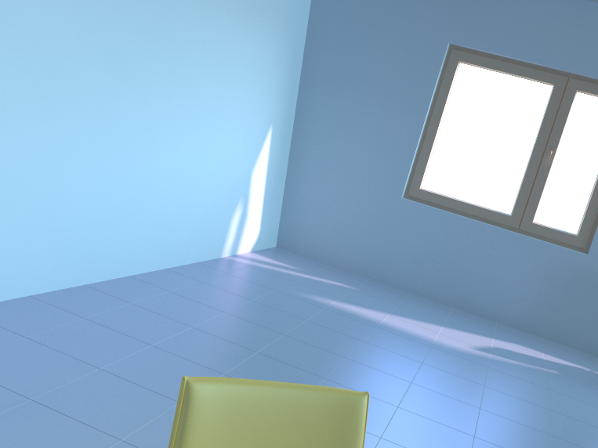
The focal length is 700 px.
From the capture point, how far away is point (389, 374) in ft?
11.6

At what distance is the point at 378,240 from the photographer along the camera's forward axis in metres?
5.66

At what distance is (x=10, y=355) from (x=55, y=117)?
3.43 feet

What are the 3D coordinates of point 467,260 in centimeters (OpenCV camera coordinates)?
(133, 29, 545)

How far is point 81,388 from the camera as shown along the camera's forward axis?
248 centimetres

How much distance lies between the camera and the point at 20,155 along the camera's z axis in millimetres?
2912

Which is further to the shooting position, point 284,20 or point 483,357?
point 284,20

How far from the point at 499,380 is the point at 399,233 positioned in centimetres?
189

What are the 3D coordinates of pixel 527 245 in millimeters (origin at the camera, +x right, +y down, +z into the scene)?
(1752, 165, 5301)

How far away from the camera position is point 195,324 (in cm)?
346

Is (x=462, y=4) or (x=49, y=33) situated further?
(x=462, y=4)

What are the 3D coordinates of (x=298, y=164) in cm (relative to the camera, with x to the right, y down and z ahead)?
(-1, -50, 583)

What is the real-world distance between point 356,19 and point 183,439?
4989 millimetres

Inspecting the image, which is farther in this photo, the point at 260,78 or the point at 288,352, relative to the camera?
the point at 260,78

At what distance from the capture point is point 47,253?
326 cm

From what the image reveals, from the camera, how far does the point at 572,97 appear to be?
17.0ft

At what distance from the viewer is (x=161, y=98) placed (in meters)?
3.73

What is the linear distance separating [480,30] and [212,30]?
2.25 metres

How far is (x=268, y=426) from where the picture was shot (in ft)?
3.76

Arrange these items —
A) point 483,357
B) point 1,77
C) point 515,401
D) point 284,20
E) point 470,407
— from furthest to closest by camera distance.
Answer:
point 284,20, point 483,357, point 515,401, point 470,407, point 1,77

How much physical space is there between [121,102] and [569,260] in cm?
353

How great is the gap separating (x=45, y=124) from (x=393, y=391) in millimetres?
1979

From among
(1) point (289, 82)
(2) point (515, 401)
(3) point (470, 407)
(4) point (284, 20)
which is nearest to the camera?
(3) point (470, 407)
